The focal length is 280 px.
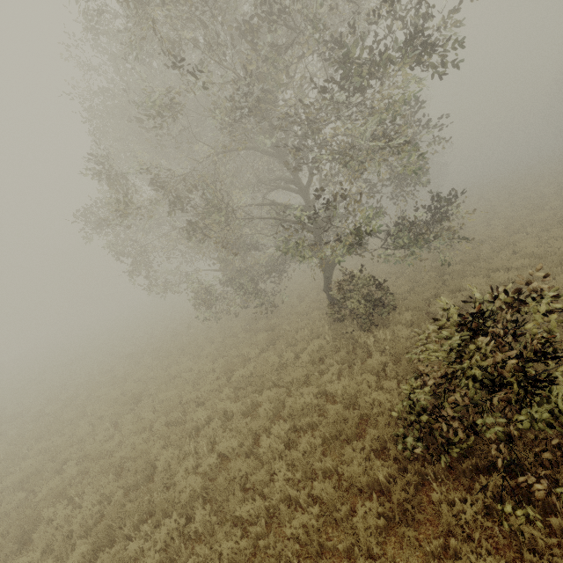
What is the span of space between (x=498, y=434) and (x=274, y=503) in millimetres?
4272

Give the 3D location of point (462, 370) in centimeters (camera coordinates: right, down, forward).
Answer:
(249, 123, 388)

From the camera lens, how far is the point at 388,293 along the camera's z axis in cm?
1098

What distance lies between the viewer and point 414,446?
491cm

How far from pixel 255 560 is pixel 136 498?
4409 millimetres

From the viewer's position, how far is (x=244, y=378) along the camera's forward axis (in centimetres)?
1057

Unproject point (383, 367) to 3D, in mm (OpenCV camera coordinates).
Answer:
(3040, 2566, 8422)

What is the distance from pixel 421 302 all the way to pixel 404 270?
18.4 ft

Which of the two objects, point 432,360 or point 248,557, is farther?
point 248,557

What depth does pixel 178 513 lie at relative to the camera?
5938 millimetres

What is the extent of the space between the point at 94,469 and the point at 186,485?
158 inches

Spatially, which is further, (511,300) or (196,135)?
(196,135)

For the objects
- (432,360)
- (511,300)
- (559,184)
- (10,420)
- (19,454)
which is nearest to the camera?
(511,300)

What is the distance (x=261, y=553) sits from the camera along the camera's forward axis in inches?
195

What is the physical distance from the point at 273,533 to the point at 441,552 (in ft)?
8.92

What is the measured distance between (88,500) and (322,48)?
13.3 m

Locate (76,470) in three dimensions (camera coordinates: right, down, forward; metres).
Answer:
(-6.49, 5.96, 8.90)

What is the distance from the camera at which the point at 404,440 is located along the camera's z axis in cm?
502

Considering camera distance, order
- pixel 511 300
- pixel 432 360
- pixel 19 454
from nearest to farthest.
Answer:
1. pixel 511 300
2. pixel 432 360
3. pixel 19 454

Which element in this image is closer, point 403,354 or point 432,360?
point 432,360
